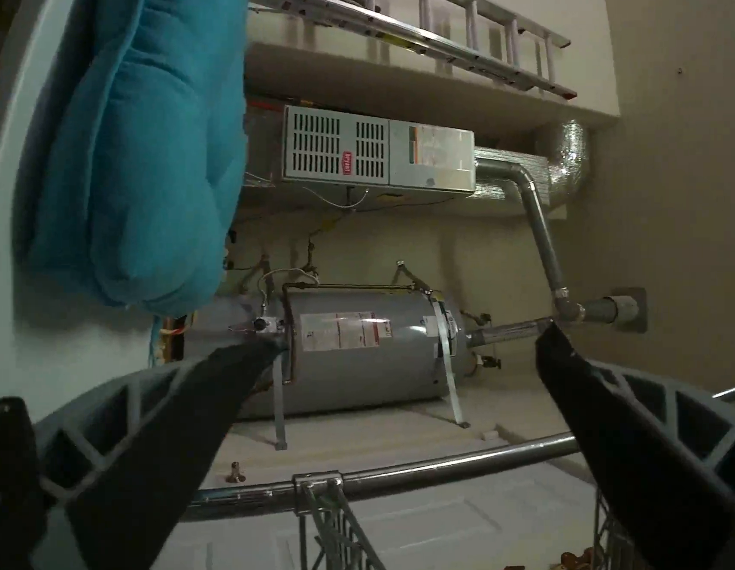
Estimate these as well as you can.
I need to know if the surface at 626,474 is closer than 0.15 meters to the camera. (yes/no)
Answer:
Yes.
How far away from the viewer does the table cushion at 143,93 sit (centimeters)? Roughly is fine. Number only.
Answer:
23
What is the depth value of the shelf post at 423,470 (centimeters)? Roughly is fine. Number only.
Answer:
40
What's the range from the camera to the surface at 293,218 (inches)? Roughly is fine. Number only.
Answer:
98
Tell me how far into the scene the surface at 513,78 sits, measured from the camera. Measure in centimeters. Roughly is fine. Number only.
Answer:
208
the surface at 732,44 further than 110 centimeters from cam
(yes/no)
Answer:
Yes.
